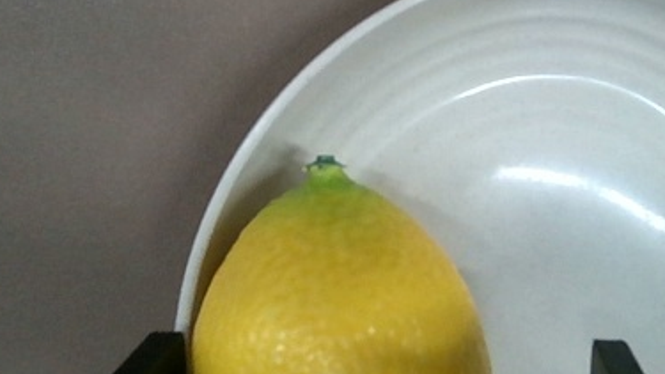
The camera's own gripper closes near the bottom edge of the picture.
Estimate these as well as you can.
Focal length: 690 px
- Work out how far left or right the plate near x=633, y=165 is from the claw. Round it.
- Around 0.07 m to the right.
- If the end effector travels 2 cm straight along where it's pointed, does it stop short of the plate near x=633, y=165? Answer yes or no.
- Yes.
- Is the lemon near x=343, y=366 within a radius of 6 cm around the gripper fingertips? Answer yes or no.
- Yes.
